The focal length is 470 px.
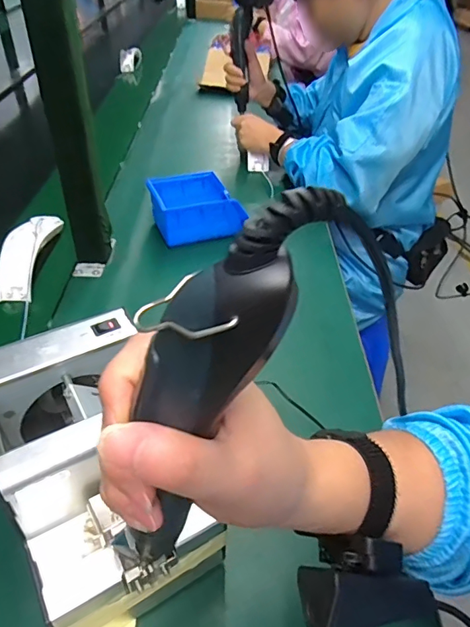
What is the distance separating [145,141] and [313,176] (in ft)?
1.50

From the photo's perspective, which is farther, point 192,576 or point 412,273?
point 412,273

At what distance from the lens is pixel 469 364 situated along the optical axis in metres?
1.66

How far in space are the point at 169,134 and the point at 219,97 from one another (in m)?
0.30

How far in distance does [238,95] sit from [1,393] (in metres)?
0.87

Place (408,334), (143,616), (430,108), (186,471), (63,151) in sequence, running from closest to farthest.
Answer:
1. (186,471)
2. (143,616)
3. (63,151)
4. (430,108)
5. (408,334)

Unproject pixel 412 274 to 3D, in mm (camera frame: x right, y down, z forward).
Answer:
(388, -86, 1019)

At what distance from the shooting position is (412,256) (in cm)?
99.8

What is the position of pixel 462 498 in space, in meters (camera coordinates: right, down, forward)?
(0.138, 0.112, 0.283)

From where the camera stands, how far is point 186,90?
1310 mm

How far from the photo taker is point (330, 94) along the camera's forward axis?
3.120 ft

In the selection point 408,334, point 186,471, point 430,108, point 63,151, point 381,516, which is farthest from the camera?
point 408,334

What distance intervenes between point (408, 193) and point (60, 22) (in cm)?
65.6

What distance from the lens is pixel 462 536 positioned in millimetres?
280

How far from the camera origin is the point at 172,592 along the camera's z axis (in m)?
0.36

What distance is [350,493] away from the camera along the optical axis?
0.808 feet

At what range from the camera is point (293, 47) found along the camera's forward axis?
1655 mm

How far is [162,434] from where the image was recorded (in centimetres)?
17.6

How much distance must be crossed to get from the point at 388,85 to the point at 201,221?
0.37 m

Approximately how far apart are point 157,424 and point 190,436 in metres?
0.01

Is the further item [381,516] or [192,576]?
[192,576]

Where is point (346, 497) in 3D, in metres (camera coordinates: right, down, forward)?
(0.058, 0.096, 0.243)

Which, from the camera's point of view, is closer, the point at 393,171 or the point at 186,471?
the point at 186,471
